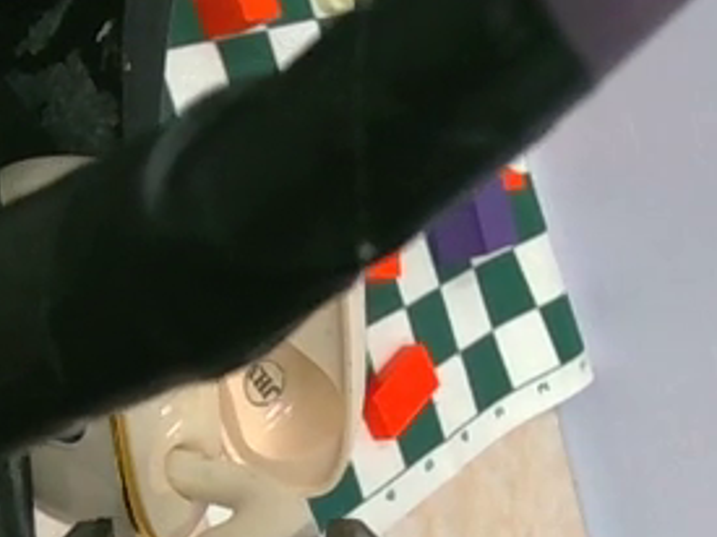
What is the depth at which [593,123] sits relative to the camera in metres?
0.68

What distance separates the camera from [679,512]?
695mm

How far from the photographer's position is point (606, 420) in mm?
711

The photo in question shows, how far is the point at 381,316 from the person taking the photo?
56.6cm

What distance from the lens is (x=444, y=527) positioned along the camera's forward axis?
583mm

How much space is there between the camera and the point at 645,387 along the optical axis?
69.1 cm

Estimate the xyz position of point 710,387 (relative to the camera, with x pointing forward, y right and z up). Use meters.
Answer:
(0.668, 0.201, -0.070)

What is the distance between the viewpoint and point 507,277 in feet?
2.15

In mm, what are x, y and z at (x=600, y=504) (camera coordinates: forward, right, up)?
(723, 152, -151)

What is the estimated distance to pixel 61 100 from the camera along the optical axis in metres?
0.15

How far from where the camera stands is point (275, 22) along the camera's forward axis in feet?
1.76

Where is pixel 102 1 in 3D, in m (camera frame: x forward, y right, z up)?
(0.144, -0.033, 0.034)
